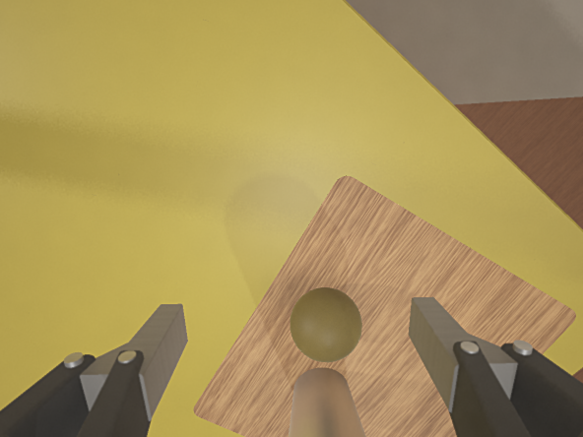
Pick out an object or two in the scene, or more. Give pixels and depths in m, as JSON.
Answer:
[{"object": "ball", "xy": [326, 325], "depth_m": 0.238}, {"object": "cup", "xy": [324, 412], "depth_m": 0.258}]

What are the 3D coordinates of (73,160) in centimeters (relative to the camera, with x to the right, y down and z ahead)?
(-16.3, -4.3, 25.7)

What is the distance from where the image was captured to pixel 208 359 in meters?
0.310

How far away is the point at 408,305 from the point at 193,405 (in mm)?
225

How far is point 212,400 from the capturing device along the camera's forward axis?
32.3cm

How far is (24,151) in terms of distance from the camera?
0.837 ft

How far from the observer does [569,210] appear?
124.9cm

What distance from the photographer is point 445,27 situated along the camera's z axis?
696 millimetres

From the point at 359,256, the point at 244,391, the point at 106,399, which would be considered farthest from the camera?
the point at 244,391

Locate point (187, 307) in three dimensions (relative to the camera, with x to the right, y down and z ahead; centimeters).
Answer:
(-9.0, 7.7, 29.4)

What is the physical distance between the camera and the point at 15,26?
0.758 ft

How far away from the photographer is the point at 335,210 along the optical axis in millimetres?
268

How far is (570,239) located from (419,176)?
0.142m

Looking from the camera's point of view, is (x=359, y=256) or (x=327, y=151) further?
(x=359, y=256)

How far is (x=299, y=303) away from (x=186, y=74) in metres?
0.185

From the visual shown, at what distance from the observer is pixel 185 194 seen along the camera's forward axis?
265 mm

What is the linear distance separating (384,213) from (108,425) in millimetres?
231

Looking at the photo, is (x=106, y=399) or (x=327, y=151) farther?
(x=327, y=151)
